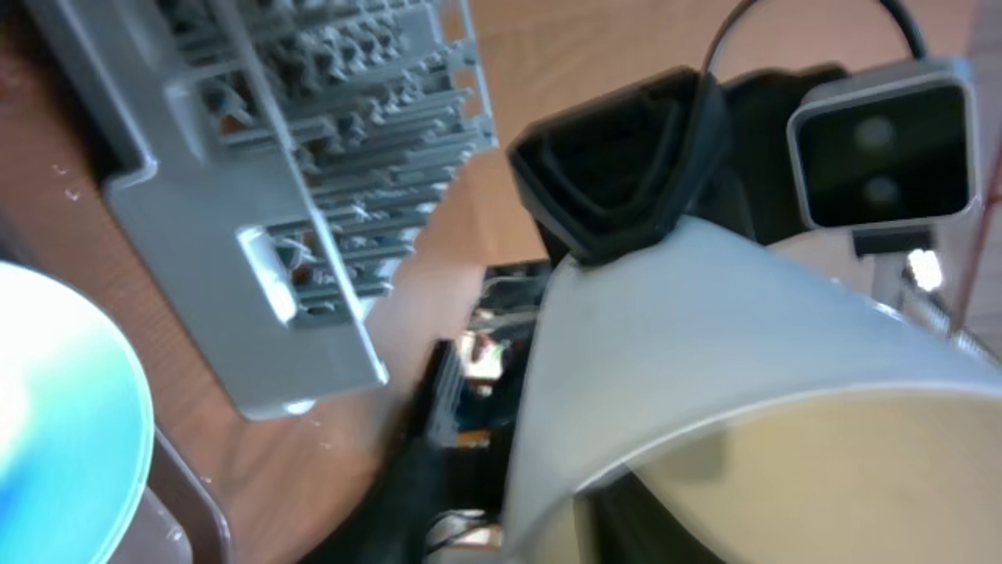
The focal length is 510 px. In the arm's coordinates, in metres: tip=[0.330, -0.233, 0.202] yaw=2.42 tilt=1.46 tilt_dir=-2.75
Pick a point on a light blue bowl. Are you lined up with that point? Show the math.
Light blue bowl: pixel (74, 390)
Where the gripper would land if lowered vertically: left of the picture
Offset right in the picture: about 0.044 m
Offset up in the picture: about 0.053 m
Picture right, in the arm's axes = (cos(yaw), sin(yaw)) = (cos(2.42), sin(2.42)) = (-0.751, 0.661)
Picture up, in the arm's axes = (-sin(yaw), cos(yaw)) = (-0.661, -0.751)
Move = offset right * picture right + offset up * picture up = 0.044 * (-0.751, 0.661) + 0.053 * (-0.661, -0.751) = (-0.068, -0.011) m
Goal = tip + move = (0.330, -0.233) + (-0.068, -0.011) = (0.262, -0.244) m
Length of the move = sqrt((-0.068)^2 + (-0.011)^2) = 0.069 m
Lined up (within 0.02 m)? 0.069 >= 0.02, so no
